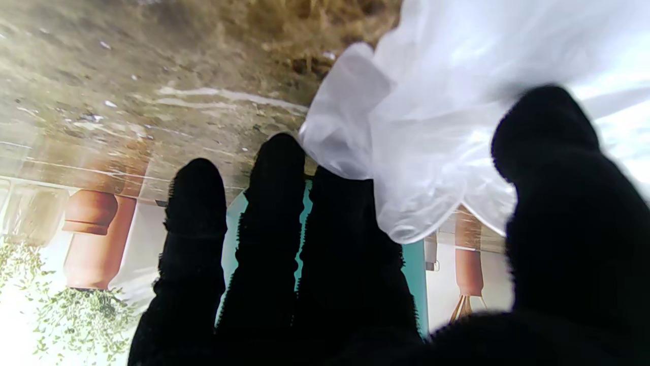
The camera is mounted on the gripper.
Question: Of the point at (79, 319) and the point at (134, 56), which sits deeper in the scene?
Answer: The point at (79, 319)

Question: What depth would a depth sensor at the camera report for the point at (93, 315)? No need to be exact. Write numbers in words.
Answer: Eighteen inches

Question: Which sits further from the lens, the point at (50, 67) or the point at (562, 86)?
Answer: The point at (50, 67)

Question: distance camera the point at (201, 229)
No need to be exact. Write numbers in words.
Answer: Four inches

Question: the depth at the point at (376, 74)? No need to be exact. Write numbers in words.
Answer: Three inches

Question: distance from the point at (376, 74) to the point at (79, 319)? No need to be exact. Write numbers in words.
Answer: Twenty-three inches

